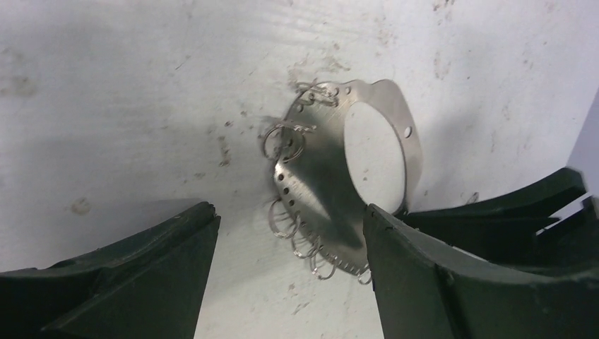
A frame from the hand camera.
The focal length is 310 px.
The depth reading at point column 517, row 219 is 21.9 centimetres.
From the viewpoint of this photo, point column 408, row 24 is 19.1 centimetres away.
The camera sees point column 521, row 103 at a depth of 34.3 centimetres.
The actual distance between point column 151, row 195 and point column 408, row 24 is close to 17.9 centimetres.
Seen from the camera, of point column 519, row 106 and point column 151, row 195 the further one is point column 519, row 106.
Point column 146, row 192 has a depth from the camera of 13.1 centimetres.
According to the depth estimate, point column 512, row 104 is 32.8 centimetres from the camera.
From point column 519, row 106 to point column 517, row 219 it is 18.7 centimetres.
